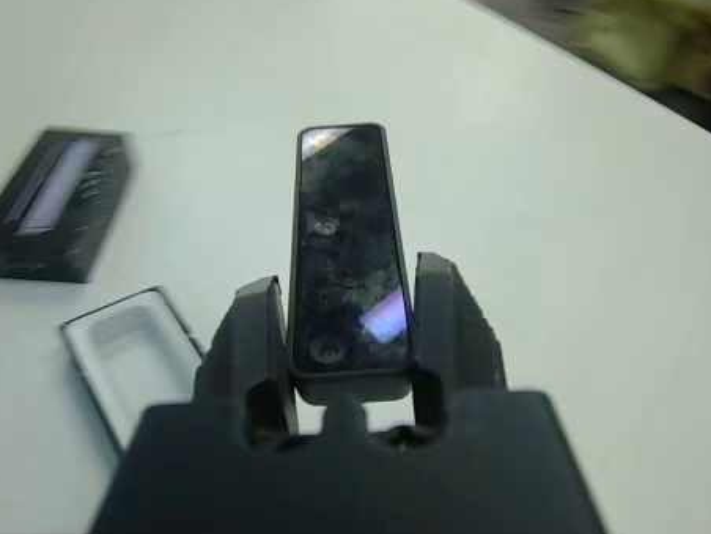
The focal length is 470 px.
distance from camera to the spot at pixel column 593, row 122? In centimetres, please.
I'd estimate 49.8 centimetres.
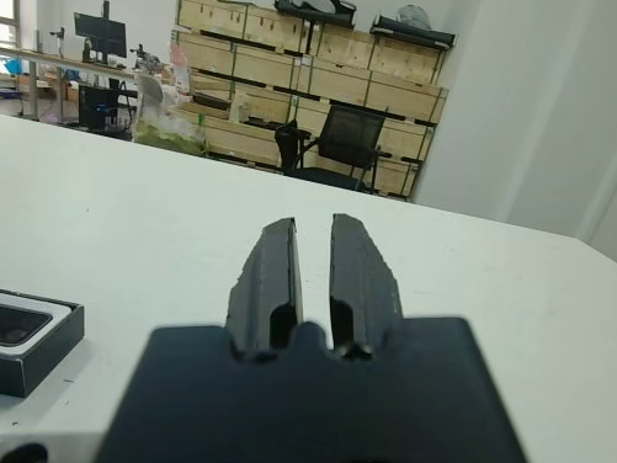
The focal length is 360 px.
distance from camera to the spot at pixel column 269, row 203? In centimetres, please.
I'd estimate 51.4 centimetres.
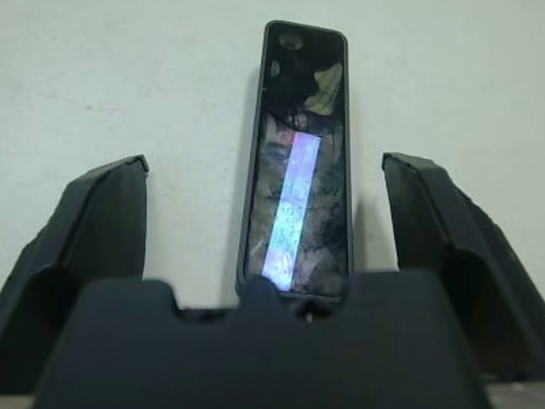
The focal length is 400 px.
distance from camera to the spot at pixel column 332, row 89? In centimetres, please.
I'd estimate 13.6 centimetres.
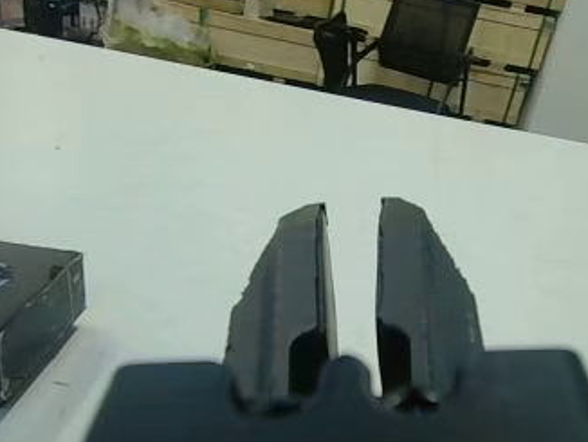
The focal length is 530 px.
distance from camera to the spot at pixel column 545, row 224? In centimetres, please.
I'd estimate 39.3 centimetres.
